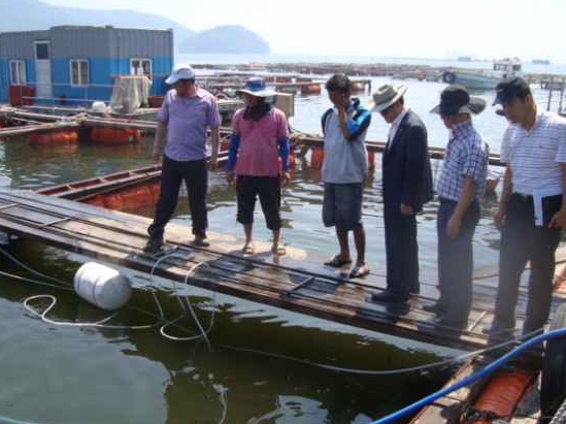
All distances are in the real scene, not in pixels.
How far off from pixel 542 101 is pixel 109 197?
38912 millimetres

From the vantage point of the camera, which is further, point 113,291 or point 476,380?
point 113,291

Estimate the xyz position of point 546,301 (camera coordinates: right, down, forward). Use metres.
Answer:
(1.92, 0.65, 4.18)

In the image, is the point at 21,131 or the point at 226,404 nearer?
the point at 226,404

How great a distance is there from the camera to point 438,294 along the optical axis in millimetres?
5308

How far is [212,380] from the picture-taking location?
17.5ft

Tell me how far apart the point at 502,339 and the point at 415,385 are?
1.21 meters

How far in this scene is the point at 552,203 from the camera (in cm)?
390

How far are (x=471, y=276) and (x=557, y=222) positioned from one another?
876mm

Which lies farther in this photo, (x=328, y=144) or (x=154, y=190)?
(x=154, y=190)

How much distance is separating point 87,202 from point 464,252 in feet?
24.2

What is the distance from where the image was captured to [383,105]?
4.60 m

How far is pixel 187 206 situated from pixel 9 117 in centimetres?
1135

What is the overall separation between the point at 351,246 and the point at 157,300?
368 cm

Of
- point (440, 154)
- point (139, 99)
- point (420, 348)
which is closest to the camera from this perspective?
point (420, 348)

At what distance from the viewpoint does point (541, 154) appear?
12.8 feet

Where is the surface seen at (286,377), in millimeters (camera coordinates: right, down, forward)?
(29, 1562, 5426)

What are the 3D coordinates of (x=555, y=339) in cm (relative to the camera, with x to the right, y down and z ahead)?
(169, 79, 356)

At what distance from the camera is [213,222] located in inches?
428

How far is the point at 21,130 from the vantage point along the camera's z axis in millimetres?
16096

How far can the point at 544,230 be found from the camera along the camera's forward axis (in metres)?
3.97

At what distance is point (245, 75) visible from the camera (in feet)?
186

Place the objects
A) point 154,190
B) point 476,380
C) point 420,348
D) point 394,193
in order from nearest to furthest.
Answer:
point 476,380 → point 394,193 → point 420,348 → point 154,190
